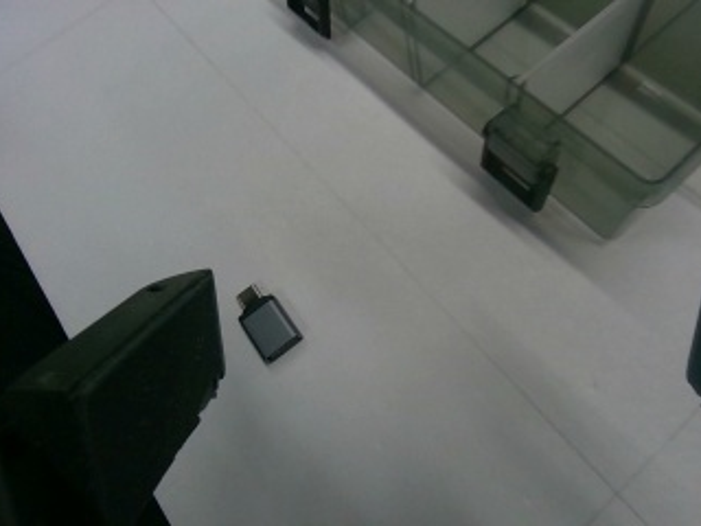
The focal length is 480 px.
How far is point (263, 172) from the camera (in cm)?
19.0
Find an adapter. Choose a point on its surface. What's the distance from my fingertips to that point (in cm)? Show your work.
Where the fingertips would meet: at (446, 290), depth ≈ 11.2 cm
Adapter: at (270, 325), depth ≈ 15.9 cm
Forward = object depth − fingertip depth = 15.9 − 11.2 = 4.7 cm
Right of the fingertips ≈ -5.5 cm
Down from the fingertips ≈ 1.5 cm
Total distance = √(forward² + right² + down²) = √(4.7² + (-5.5)² + 1.5²) = 7.4 cm
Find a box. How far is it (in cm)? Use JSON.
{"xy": [603, 99], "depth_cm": 18.0}
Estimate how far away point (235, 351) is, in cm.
16.5
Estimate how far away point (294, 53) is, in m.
0.209
